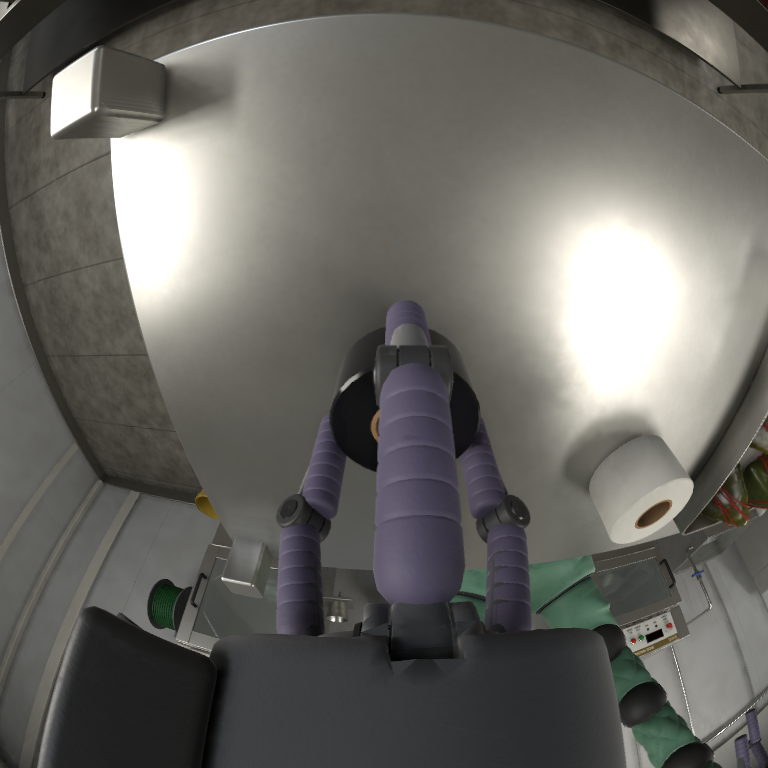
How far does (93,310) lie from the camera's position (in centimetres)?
150.6

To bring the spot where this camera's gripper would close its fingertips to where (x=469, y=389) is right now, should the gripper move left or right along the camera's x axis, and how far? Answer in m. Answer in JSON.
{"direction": "right", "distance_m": 0.021}

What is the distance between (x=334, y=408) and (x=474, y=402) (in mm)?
49

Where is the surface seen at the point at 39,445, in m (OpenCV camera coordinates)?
(-2.683, 0.479, 1.611)

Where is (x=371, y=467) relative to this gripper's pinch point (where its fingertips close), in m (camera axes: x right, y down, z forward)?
(-0.013, 0.024, 0.004)

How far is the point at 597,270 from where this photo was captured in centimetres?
14.6

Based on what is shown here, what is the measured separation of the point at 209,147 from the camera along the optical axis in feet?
0.387

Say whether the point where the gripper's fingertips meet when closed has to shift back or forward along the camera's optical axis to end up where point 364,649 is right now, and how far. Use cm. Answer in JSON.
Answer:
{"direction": "back", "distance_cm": 10.0}

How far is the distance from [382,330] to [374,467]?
55 millimetres

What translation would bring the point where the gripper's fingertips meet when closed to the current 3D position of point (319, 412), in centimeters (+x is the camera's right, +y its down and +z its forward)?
(-4.7, 0.7, 7.0)

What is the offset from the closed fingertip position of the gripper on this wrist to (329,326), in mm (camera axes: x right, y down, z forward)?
(-36, -39, 40)

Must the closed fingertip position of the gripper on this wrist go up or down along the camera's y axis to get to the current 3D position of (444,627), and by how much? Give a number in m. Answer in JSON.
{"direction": "down", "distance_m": 0.022}

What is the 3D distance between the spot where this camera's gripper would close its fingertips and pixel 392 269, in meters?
0.068

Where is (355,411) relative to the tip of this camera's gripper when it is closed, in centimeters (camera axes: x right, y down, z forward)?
(-1.8, 0.0, -1.2)

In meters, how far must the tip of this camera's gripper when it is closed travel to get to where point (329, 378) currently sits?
0.070

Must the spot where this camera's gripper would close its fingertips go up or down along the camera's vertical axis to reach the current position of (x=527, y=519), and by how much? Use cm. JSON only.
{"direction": "down", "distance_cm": 3.7}

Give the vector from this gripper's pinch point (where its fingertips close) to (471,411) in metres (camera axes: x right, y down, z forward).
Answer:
(0.023, 0.000, -0.013)

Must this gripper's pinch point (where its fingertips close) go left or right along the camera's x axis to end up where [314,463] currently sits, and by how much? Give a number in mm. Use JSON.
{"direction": "left", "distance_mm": 34}

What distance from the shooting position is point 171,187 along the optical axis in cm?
12.7
